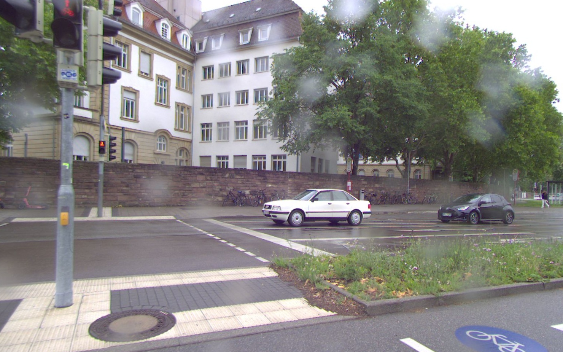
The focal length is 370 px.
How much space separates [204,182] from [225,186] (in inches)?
56.3

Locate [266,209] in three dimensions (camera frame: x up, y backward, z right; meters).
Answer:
(-1.17, -13.70, -0.55)

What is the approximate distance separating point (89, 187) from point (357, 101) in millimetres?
16740

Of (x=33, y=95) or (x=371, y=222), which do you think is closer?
(x=371, y=222)

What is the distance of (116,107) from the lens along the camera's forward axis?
3394 centimetres

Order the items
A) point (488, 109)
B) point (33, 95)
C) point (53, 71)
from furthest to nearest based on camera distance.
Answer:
1. point (488, 109)
2. point (33, 95)
3. point (53, 71)

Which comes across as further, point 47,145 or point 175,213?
point 47,145

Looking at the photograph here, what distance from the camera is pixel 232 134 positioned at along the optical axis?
39.8m

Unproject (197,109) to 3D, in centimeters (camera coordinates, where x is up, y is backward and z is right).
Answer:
(716, -4194, -946)

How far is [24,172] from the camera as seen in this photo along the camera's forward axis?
1744cm

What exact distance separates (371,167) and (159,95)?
47.4m

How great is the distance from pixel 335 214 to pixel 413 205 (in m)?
14.9

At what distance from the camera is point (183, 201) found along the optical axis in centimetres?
2161

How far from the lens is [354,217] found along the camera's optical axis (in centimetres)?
1487

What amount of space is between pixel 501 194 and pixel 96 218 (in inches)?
2329

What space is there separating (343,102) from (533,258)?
2024 centimetres

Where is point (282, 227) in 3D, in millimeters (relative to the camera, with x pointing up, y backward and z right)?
(-1792, -13537, 36)

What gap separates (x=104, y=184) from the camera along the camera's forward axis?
19.3 meters

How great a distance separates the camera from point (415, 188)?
3470 cm

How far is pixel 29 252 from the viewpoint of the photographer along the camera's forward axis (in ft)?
57.0

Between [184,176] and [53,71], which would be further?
[184,176]

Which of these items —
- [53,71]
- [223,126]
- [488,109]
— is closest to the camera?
[53,71]

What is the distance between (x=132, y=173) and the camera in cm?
2006
